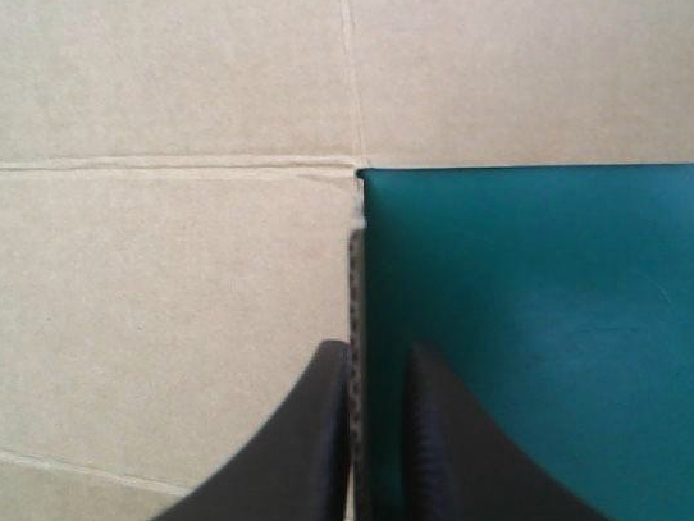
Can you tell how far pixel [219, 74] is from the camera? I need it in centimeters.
around 17.6 cm

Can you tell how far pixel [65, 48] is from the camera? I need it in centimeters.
around 19.2 cm

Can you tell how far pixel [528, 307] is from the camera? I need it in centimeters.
around 16.1 cm

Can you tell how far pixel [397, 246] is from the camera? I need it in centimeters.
around 17.0 cm

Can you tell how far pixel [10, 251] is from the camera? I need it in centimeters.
around 22.6 cm

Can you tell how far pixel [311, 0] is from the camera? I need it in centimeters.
around 15.9 cm

